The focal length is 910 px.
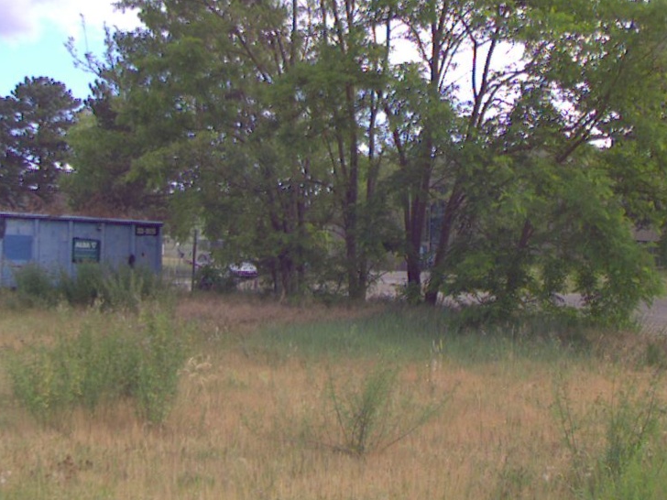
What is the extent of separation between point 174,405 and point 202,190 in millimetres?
8032

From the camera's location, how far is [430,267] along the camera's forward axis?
1512 centimetres

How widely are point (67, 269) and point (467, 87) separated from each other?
8.69 meters

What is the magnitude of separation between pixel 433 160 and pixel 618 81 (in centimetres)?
342

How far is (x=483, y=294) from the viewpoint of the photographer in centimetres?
1564

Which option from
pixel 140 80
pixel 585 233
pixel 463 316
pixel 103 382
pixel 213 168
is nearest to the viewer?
pixel 103 382

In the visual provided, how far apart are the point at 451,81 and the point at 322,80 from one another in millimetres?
2575

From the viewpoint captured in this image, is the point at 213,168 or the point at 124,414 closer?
the point at 124,414

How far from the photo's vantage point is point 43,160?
75.8 m

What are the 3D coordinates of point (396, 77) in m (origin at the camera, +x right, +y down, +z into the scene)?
(0.81, -2.17, 11.97)

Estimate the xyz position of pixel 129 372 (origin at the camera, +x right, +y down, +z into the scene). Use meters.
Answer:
(-1.63, 0.93, 7.16)

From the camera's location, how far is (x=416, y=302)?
52.8ft

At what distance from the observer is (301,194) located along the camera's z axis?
16748 millimetres

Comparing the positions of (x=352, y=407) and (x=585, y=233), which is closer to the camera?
(x=352, y=407)

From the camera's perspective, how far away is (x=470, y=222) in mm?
14759

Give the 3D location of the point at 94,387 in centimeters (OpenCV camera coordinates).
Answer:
(-190, 105, 715)

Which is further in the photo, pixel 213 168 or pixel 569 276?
pixel 213 168

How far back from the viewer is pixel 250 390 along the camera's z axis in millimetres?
8784

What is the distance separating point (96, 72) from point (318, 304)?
312 inches

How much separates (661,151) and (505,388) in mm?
5382

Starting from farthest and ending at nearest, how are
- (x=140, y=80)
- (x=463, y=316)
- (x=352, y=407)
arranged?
(x=140, y=80), (x=463, y=316), (x=352, y=407)

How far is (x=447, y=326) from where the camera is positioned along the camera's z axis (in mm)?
13136

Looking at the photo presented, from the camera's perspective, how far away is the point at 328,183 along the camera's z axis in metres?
16.8
